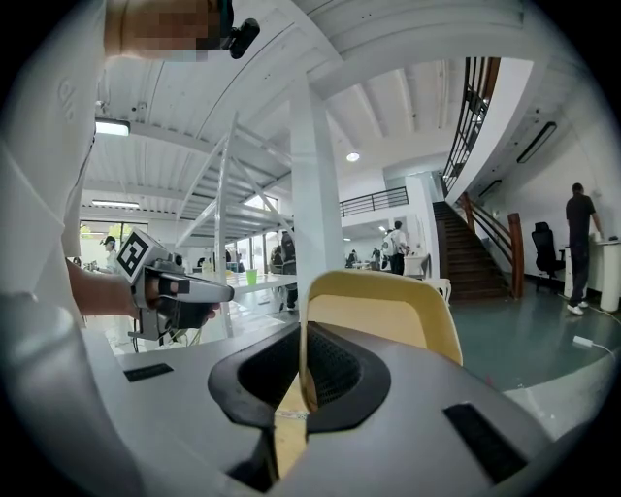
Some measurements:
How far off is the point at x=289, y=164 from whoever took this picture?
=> About 41.0 inches
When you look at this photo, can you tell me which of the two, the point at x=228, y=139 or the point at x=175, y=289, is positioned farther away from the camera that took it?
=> The point at x=228, y=139
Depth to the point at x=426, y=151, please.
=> About 171.1 inches
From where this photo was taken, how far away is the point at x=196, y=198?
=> About 51.7 inches
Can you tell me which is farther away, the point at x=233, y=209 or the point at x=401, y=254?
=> The point at x=401, y=254
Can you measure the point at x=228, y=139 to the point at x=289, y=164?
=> About 20.6 inches
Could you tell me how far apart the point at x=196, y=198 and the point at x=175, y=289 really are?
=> About 66.1 inches
